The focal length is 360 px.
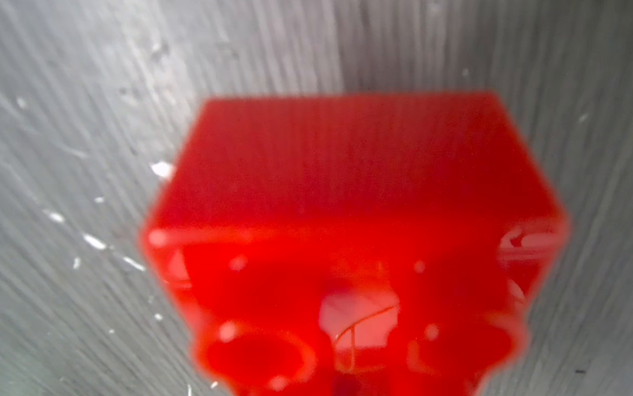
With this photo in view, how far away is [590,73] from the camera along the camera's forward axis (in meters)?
0.058

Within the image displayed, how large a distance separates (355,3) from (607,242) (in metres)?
0.076

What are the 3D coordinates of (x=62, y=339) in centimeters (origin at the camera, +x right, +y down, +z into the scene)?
(-7.1, 3.8, 11.3)

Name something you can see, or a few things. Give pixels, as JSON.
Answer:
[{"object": "red brick", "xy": [352, 197]}]

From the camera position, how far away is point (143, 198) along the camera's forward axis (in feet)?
0.267

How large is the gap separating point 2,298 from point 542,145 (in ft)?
0.432

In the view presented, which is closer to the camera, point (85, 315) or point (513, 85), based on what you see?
point (513, 85)

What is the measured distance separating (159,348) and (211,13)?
0.090m

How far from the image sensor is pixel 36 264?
95 mm

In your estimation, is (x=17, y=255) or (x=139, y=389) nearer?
(x=17, y=255)

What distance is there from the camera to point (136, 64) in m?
0.067

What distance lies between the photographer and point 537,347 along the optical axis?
10.2cm

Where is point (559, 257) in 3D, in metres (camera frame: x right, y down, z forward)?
(0.060, 0.014, 0.081)

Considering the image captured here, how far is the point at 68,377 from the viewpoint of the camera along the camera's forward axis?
4.91 inches

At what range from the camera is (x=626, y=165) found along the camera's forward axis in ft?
0.217

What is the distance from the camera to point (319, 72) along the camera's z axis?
0.064 meters

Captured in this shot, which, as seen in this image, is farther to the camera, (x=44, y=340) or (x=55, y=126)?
(x=44, y=340)
